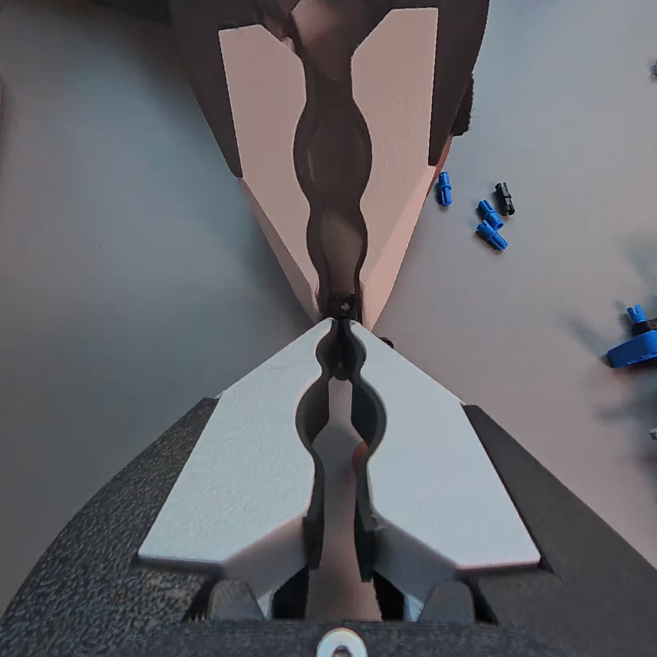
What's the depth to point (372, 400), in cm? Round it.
10
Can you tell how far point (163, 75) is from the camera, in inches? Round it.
9
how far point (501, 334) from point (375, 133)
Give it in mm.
95
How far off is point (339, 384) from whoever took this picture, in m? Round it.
0.17
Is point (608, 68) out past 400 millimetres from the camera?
no
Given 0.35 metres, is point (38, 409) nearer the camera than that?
yes
